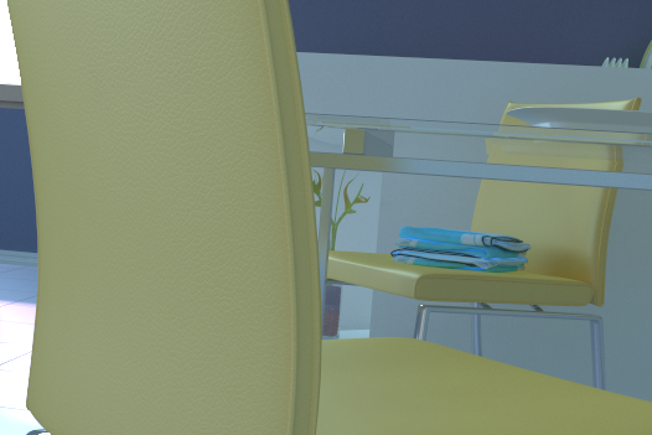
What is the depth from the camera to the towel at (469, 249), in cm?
200.6
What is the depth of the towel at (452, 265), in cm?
201.0
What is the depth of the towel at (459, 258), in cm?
200.3
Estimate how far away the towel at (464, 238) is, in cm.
200.4
